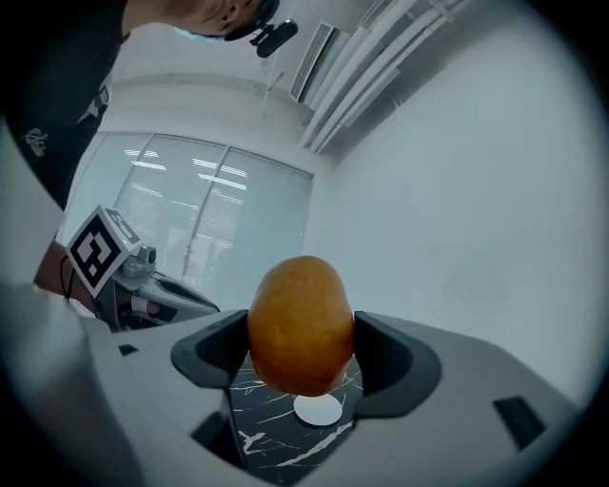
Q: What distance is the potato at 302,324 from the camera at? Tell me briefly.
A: Roughly 7.5 centimetres.
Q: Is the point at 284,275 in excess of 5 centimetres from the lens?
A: yes
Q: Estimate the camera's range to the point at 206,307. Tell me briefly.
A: 14.6 centimetres, roughly.
